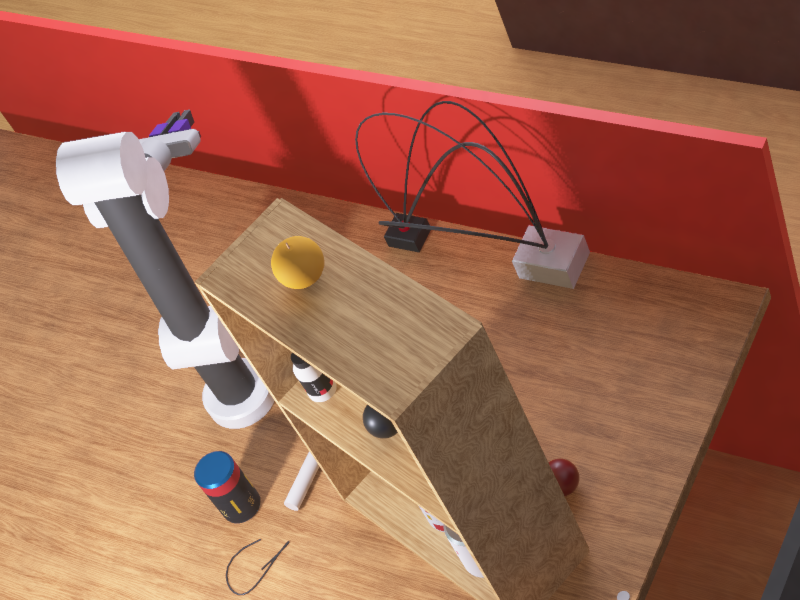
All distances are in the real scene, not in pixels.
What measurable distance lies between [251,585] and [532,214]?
2.368ft

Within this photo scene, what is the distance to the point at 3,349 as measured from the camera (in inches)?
125.19

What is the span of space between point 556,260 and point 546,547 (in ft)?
1.777

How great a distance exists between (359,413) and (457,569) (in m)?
0.316

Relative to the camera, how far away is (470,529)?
233.4 centimetres

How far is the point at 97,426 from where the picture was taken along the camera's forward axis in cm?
301.4

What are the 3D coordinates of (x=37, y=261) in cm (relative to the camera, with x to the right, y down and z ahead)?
(-66.4, -7.1, 328.0)

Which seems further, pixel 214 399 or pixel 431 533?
pixel 214 399

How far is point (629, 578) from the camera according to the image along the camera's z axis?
2.556 metres

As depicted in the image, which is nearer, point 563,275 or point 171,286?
point 171,286

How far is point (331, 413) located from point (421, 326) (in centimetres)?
37.7

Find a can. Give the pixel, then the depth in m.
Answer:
(227,487), 2.730 m

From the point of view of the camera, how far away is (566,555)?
255.4 cm

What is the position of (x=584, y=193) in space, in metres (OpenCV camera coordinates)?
(0.297, -0.172, 2.884)

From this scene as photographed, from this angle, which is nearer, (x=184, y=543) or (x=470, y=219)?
(x=184, y=543)

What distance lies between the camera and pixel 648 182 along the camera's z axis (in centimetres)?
277.6

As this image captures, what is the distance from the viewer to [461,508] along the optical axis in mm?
2294

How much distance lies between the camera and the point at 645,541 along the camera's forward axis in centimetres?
258.2
